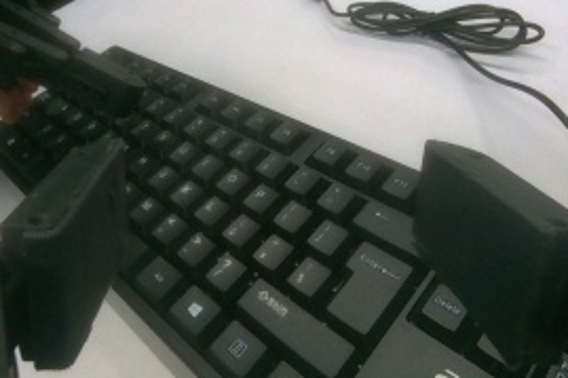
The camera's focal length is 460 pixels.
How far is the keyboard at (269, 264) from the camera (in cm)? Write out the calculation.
Physical size ≈ 12.4 cm
Edges: (178, 351), (384, 157)
Size in pixels = √((384 - 178)² + (351 - 157)²) = 283 px
Depth = focal length × physical size / size in pixels = 460 × 12.4 / 283 = 20.2 cm
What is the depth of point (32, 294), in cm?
6.7
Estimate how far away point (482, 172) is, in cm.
8.3
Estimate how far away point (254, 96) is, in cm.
31.2
